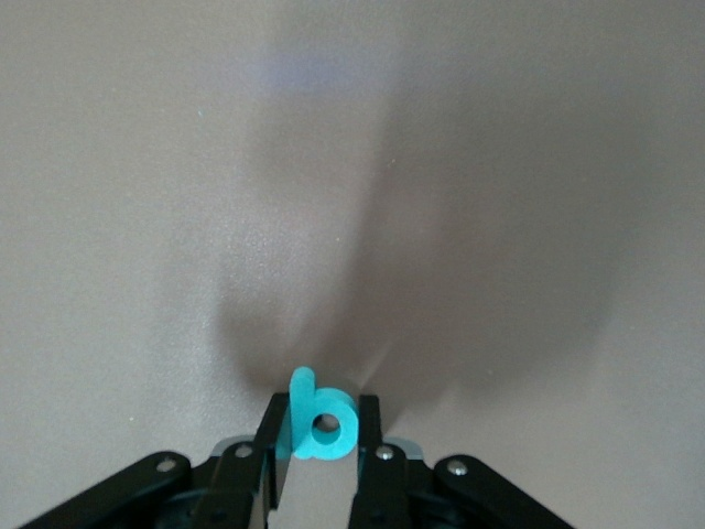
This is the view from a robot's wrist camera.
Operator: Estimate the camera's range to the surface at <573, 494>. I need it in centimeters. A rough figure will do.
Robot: About 16 centimetres.
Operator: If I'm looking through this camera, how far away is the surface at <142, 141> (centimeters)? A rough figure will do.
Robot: About 15 centimetres.
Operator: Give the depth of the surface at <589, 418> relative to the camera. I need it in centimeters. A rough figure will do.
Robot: About 16 centimetres.
